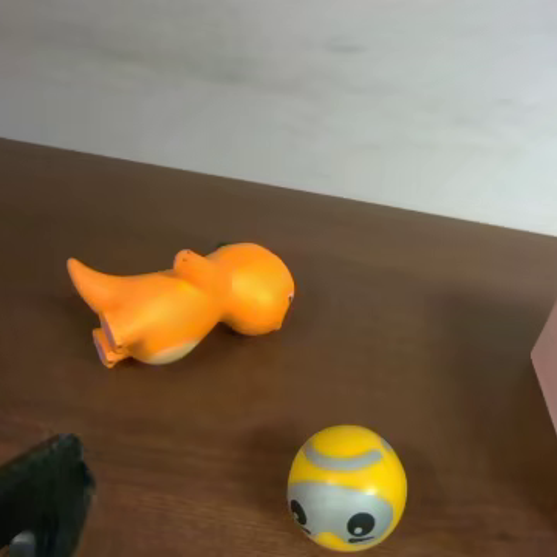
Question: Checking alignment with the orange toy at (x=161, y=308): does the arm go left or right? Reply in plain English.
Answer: Aligning the TCP with the orange toy at (x=161, y=308) requires a shift to the left.

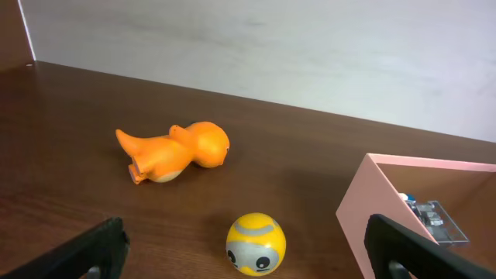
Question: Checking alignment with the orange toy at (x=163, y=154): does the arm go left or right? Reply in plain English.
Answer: Aligning the TCP with the orange toy at (x=163, y=154) requires a shift to the left.

